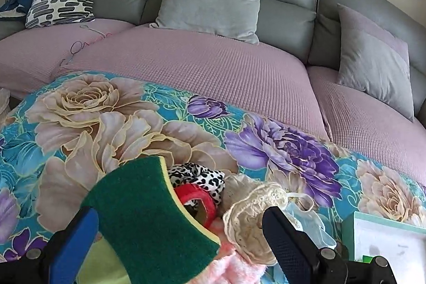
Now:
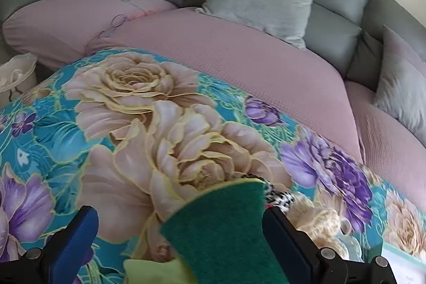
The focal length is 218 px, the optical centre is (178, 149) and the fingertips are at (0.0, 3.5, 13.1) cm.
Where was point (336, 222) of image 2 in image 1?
[279, 196]
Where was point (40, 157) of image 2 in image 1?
[8, 174]
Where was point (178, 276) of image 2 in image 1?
[112, 258]
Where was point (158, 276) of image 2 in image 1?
[96, 260]
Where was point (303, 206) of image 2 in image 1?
[238, 184]
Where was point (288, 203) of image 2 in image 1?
[215, 180]
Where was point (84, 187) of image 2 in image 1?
[41, 193]
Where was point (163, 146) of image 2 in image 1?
[107, 150]
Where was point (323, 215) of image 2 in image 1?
[261, 189]
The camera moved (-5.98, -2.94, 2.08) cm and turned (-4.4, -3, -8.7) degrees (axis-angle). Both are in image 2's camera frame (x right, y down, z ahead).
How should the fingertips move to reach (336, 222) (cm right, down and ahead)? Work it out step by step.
Same point in image 1: (279, 196)
Lens distortion: too large to triangulate
Estimated depth ≈ 17.2 cm
Right of the camera ≈ 16.3 cm
Down from the camera ≈ 7.6 cm
Offset = (right, down, depth) − fingertips = (16.3, 7.6, 17.2) − (0.0, 3.5, 13.1) = (16.3, 4.1, 4.1) cm
Between the fingers? no
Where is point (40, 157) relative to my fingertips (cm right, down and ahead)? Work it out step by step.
Same point in image 1: (8, 174)
Lens distortion: too large to triangulate
Estimated depth ≈ 22.8 cm
Right of the camera ≈ -16.9 cm
Down from the camera ≈ 1.0 cm
Offset = (right, down, depth) − fingertips = (-16.9, 1.0, 22.8) − (0.0, 3.5, 13.1) = (-16.9, -2.5, 9.7) cm
Between the fingers? no
